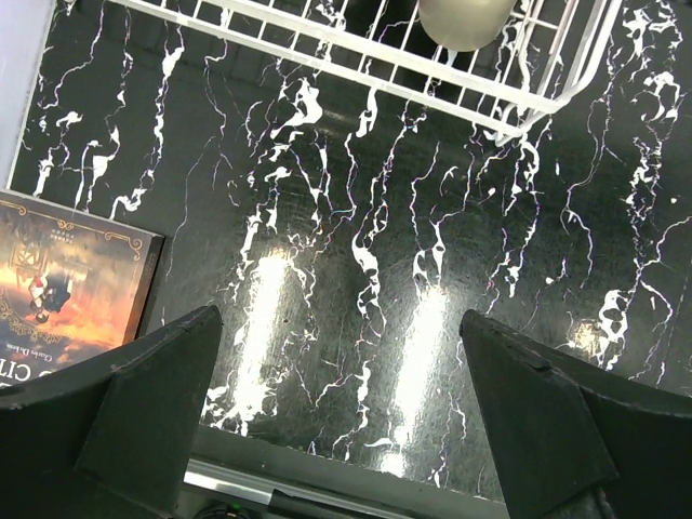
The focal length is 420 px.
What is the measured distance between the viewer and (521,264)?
0.359m

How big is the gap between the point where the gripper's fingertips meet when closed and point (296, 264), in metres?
0.218

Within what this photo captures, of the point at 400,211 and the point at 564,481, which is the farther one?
the point at 400,211

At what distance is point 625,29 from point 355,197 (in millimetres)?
272

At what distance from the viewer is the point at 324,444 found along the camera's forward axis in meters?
0.362

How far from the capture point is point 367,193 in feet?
1.184

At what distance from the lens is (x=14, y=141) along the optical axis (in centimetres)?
36.6

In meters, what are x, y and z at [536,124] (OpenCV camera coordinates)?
(0.162, -0.118, 0.357)

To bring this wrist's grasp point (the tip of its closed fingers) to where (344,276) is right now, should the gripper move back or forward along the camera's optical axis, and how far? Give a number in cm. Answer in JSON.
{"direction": "forward", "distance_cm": 21.2}

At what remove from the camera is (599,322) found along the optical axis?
0.357 metres

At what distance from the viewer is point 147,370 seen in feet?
0.308

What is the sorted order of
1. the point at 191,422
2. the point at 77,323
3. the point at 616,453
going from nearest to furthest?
the point at 616,453
the point at 191,422
the point at 77,323

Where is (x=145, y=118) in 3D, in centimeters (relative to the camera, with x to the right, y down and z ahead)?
(-17.6, -12.6, 36.4)

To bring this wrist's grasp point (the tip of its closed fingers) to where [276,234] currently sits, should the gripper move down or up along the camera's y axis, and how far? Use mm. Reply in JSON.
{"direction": "up", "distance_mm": 45}

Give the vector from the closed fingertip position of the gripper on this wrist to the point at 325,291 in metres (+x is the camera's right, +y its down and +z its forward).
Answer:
(-0.017, 0.005, 0.213)

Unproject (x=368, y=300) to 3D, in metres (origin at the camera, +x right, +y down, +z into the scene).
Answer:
(0.018, 0.031, 0.361)

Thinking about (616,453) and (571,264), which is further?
(571,264)

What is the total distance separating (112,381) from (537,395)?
0.295 ft

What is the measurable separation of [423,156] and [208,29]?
211mm

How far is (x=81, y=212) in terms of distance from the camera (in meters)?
0.355

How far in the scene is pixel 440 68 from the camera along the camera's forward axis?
25.2cm

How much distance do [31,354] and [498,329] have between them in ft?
1.249

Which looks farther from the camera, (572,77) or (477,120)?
(477,120)

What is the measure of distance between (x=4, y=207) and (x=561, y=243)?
18.23 inches

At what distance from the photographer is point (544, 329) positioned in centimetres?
35.8

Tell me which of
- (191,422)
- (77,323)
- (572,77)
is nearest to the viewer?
(191,422)

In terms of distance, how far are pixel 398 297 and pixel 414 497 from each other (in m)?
0.175
